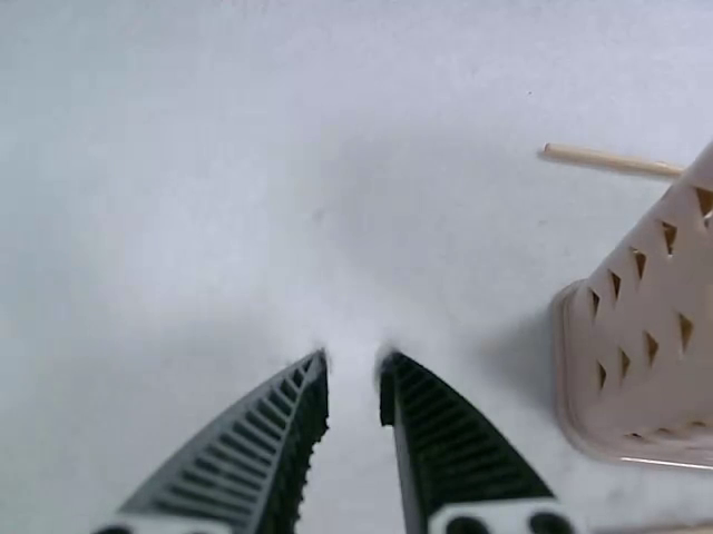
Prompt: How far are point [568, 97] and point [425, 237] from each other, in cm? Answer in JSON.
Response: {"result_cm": 10.4}

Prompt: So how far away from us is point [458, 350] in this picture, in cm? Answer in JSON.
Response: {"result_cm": 20.6}

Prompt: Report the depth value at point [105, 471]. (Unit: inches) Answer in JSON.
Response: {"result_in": 7.3}

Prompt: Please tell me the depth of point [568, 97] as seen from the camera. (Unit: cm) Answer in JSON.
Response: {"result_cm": 24.7}

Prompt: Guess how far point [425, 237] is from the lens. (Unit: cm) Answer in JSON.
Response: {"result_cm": 22.1}

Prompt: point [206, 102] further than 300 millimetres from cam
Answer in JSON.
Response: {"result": false}

